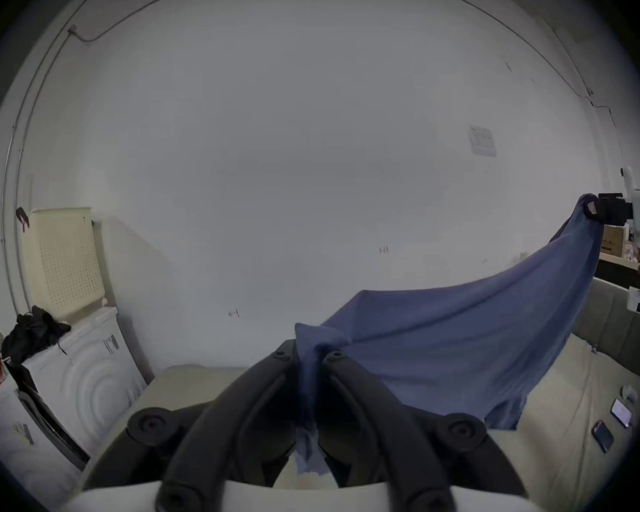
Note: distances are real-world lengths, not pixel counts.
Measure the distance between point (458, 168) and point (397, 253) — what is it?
526 mm

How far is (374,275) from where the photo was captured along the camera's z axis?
2.767ft

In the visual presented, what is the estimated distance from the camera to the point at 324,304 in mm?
842

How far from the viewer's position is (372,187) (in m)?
0.786

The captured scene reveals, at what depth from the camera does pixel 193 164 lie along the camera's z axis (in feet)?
2.294

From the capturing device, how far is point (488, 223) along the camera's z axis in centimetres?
86.9

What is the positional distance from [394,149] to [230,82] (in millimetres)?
770

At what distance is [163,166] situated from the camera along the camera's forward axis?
0.682 metres

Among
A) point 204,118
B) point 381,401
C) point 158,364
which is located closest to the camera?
point 381,401

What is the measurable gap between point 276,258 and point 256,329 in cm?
32.5

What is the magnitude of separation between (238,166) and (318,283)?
0.556 metres

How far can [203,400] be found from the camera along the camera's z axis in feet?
1.966

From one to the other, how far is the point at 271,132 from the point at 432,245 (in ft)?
2.693

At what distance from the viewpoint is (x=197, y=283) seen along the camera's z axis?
77.9cm

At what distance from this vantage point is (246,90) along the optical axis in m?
0.667

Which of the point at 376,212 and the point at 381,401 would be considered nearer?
the point at 381,401

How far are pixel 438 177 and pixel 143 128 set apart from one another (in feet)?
4.564

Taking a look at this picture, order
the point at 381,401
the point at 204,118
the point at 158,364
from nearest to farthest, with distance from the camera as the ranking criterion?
the point at 381,401, the point at 204,118, the point at 158,364

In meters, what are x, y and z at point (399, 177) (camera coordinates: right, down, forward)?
(0.330, -0.320, 0.790)

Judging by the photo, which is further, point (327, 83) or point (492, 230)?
point (492, 230)

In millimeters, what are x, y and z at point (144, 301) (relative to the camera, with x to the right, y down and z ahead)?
(-839, 220, 764)

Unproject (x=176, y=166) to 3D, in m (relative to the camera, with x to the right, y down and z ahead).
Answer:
(-0.595, -0.377, 0.690)

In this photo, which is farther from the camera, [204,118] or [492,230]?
[492,230]
